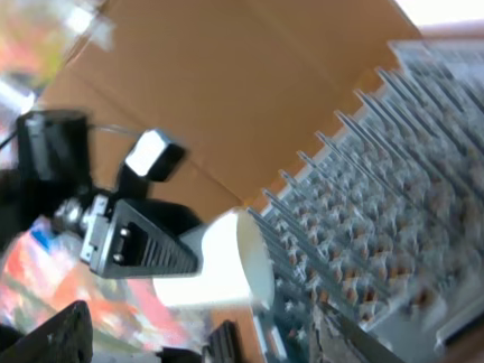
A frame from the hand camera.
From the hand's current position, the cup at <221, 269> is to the right.
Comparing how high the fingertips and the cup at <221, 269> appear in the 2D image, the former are lower.
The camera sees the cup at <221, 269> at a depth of 27.4 centimeters.
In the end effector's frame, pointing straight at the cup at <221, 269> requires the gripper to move down.
